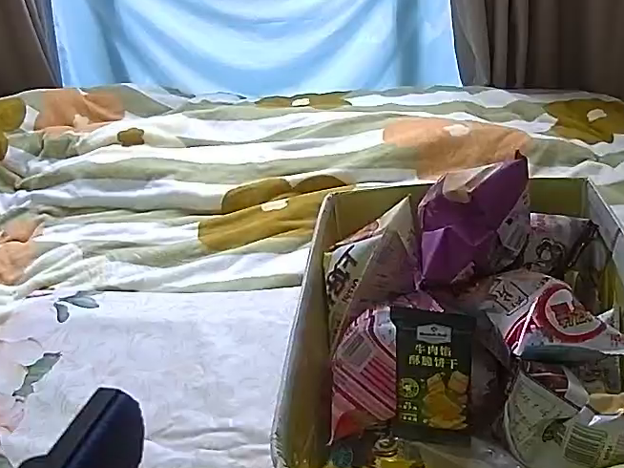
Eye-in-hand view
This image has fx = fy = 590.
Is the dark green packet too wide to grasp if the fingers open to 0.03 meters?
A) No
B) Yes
B) Yes
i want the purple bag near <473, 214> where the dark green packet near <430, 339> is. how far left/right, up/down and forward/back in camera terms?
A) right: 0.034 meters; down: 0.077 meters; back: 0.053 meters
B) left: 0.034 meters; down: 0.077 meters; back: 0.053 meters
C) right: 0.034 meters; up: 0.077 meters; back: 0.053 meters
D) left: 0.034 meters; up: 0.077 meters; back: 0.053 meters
B) left: 0.034 meters; down: 0.077 meters; back: 0.053 meters
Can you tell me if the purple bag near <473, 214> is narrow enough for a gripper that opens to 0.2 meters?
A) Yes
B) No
A) Yes
